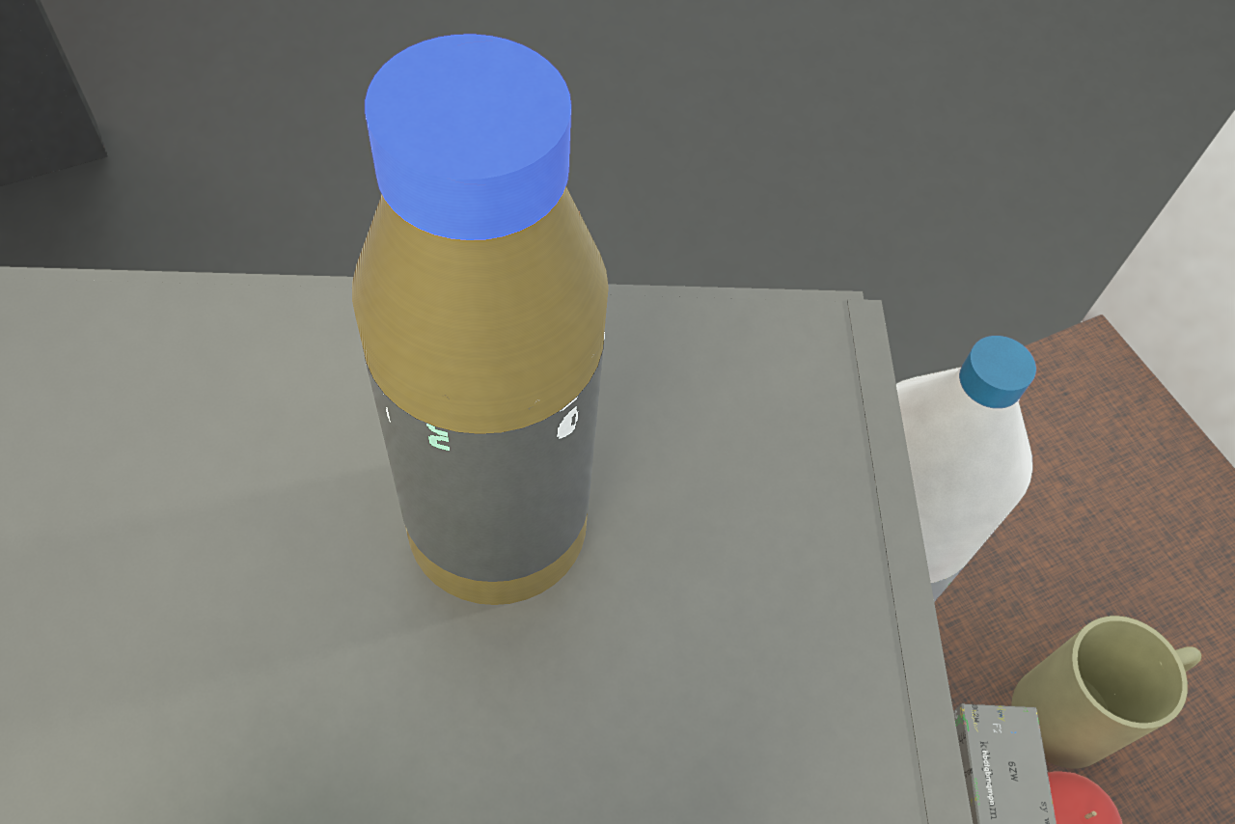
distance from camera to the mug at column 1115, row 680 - 71.6 cm.
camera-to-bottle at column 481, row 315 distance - 17.5 cm.
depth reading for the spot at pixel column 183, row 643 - 25.8 cm.
